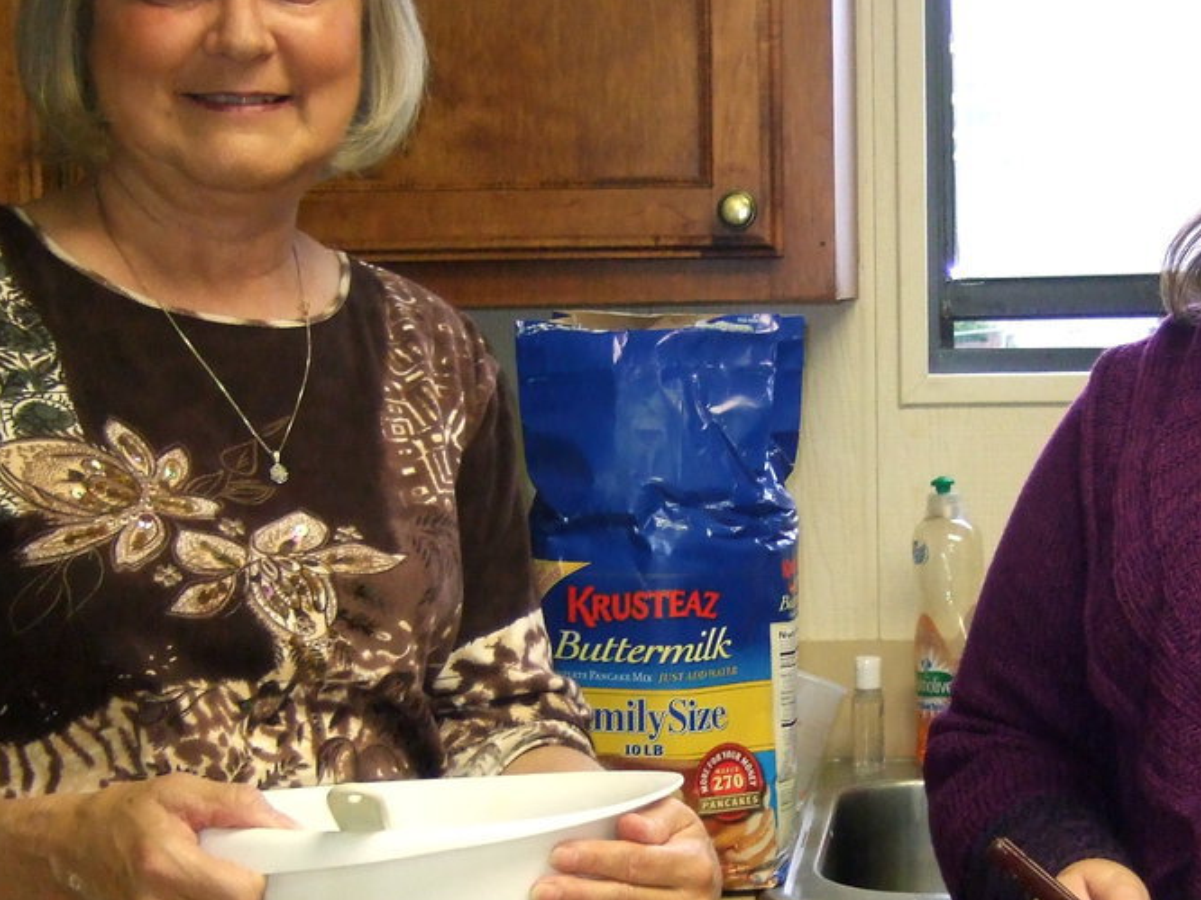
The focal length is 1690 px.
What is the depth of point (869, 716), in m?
1.76
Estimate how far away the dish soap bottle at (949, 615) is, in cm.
175.2
